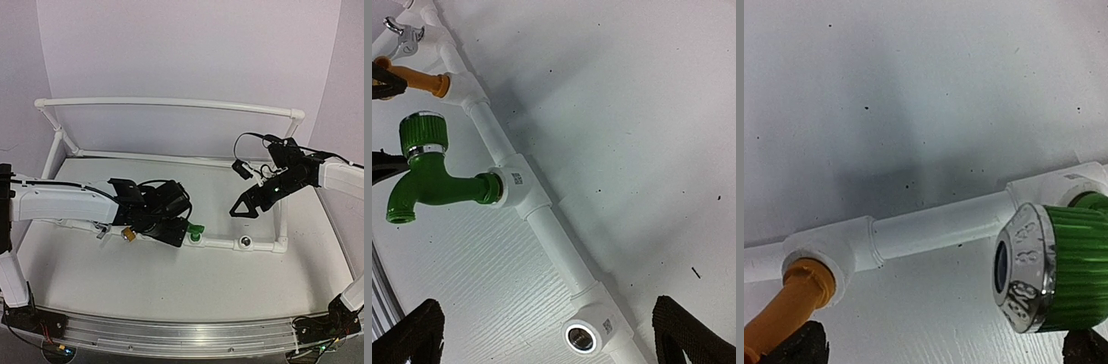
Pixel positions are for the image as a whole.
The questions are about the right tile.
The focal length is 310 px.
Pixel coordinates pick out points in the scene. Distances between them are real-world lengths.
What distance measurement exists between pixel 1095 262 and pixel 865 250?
0.443 ft

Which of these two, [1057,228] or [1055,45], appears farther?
[1055,45]

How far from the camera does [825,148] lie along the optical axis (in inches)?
9.07

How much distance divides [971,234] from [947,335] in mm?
76

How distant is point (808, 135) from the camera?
0.234m

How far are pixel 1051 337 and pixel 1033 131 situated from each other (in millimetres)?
149

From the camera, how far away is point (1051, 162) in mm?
209

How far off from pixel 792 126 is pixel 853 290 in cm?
13.8

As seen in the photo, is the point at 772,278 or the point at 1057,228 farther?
the point at 772,278

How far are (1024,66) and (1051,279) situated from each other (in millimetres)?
194

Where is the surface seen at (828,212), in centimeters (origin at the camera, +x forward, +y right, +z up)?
(22.1, -7.2, -2.2)

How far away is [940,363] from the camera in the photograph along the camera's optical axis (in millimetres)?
193

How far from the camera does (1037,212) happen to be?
0.289 ft

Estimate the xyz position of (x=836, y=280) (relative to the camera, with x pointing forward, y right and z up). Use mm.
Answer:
(157, -48, -52)

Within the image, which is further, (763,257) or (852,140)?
(852,140)

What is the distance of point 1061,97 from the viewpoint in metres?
0.217

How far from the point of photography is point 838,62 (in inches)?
9.58

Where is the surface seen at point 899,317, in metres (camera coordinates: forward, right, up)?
(0.203, -0.020, -0.093)

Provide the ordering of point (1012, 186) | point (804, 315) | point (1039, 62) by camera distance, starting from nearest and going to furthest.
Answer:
point (804, 315) < point (1012, 186) < point (1039, 62)

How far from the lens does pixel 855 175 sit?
0.224 m

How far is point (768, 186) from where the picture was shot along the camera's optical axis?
231mm

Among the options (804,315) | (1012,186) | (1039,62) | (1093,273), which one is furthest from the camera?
(1039,62)

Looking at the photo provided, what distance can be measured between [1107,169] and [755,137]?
27.5cm
